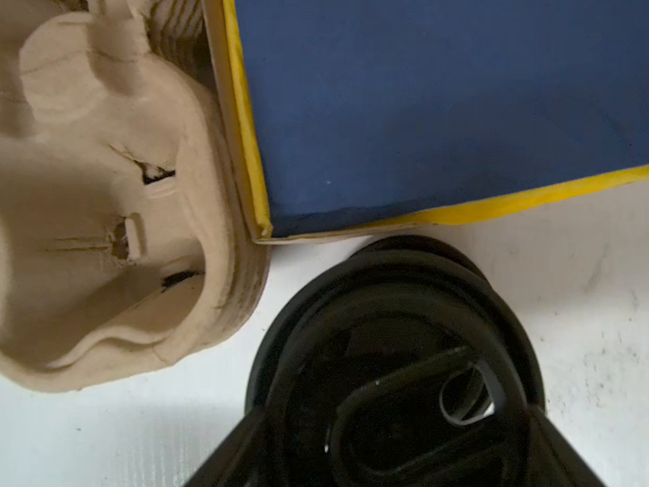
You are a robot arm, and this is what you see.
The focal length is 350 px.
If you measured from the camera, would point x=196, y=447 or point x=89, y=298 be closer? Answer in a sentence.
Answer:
Point x=89, y=298 is nearer the lens.
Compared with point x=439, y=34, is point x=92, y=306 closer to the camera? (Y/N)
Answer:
N
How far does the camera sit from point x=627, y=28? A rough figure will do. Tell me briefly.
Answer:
10 cm from the camera.
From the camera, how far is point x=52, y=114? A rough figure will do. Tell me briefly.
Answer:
Estimated at 15 cm.
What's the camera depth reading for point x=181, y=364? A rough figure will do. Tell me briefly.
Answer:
About 21 cm.
